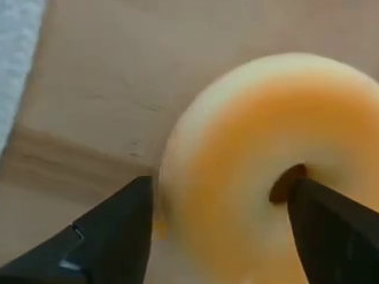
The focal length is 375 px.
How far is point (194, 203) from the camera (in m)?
0.107
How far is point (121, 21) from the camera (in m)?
0.106
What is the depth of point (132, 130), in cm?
11.5
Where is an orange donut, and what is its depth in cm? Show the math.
Position in the image: (287, 176)
Endpoints: (186, 252), (378, 85)
Span in the image = √((378 − 186)² + (252 − 85)²) = 254 px
Physical span ≈ 7.8 cm
Distance from the camera = focal length × physical span ÷ span in the image = 375 × 7.8 ÷ 254 = 11.5 cm
